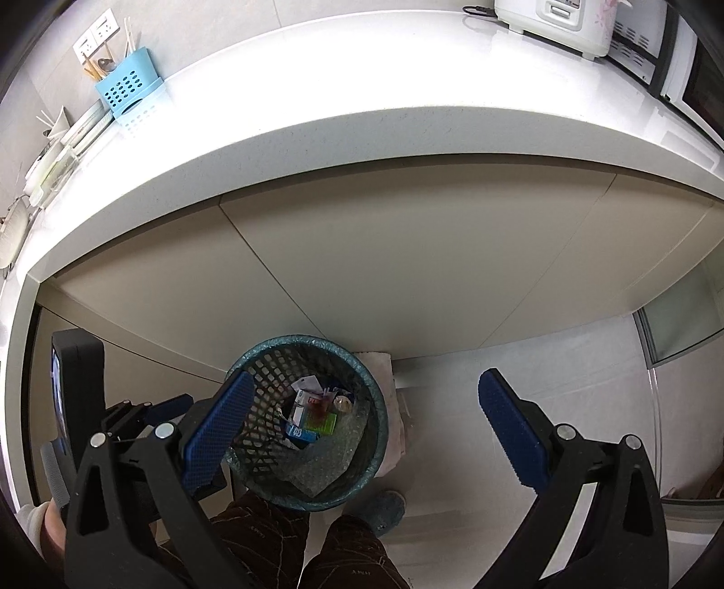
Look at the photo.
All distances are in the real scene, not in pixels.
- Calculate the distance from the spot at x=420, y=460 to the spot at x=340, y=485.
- 49.5 cm.
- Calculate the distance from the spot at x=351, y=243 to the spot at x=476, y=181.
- 13.4 cm.
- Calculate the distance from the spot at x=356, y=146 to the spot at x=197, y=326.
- 45.8 cm.
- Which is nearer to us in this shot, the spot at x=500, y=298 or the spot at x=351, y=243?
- The spot at x=351, y=243.
